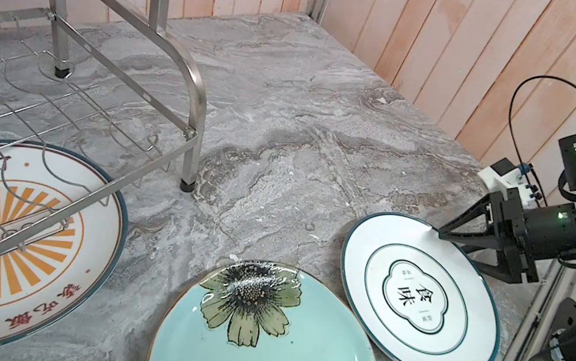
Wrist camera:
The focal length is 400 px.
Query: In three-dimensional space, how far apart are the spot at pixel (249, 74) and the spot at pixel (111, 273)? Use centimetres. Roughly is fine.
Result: 37 cm
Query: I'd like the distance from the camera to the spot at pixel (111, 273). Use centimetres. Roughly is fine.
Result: 38 cm
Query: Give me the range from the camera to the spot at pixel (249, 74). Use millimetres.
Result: 650 mm
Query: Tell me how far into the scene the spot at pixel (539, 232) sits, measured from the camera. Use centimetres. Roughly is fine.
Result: 42 cm
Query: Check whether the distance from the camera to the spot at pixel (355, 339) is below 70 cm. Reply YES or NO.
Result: YES
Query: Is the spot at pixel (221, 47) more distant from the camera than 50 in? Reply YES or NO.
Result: NO
